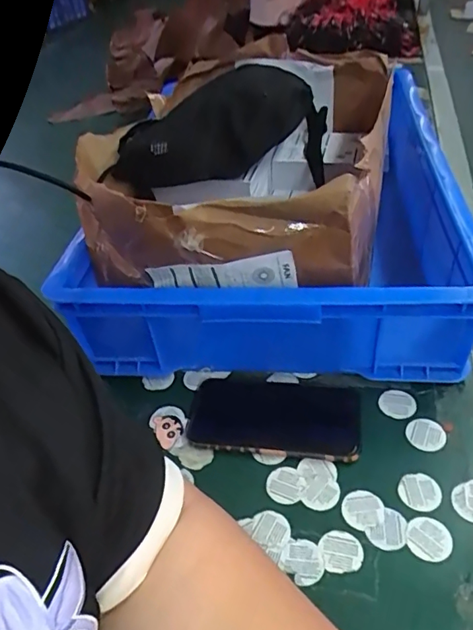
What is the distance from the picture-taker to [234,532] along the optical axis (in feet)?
1.12

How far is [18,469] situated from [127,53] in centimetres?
229.7

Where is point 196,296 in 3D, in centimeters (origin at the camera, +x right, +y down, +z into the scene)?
(-3.6, -1.7, 44.7)

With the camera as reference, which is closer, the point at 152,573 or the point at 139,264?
the point at 152,573

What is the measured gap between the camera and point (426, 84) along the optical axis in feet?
2.81

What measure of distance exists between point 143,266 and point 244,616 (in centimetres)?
28.7

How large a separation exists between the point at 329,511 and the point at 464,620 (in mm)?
116

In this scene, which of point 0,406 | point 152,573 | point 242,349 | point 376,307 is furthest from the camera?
point 242,349

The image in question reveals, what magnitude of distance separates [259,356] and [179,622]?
0.25 meters

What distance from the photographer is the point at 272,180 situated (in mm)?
636

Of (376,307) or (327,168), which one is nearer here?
(376,307)

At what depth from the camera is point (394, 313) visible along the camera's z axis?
0.42 meters

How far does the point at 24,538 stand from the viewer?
0.24m

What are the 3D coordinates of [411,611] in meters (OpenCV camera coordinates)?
(0.124, 0.210, 0.353)

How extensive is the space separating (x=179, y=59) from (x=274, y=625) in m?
1.97

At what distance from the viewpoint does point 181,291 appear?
17.81 inches

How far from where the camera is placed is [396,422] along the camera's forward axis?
466mm

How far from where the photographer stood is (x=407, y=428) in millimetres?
461

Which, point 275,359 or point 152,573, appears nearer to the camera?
point 152,573

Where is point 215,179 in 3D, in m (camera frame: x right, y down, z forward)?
(-0.024, -0.157, 0.579)

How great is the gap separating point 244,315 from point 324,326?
2.83 inches

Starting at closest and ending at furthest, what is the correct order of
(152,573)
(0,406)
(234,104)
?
(0,406) < (152,573) < (234,104)

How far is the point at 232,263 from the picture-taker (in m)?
0.43
